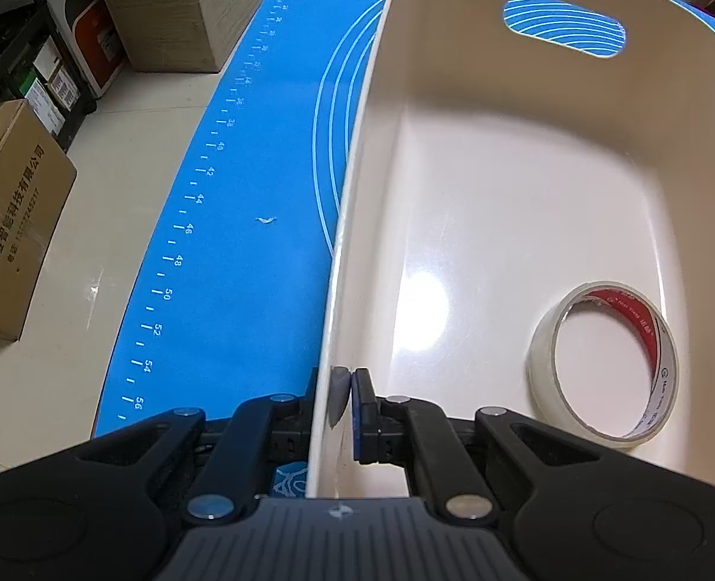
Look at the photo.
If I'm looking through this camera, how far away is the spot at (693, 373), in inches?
7.6 inches.
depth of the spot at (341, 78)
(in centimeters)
27.3 centimeters.
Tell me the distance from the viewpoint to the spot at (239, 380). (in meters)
0.200 meters.
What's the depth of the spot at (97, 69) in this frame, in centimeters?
80.0 centimeters.
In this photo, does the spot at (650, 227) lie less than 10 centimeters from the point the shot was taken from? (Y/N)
N.
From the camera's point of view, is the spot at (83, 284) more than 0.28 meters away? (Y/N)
Y.
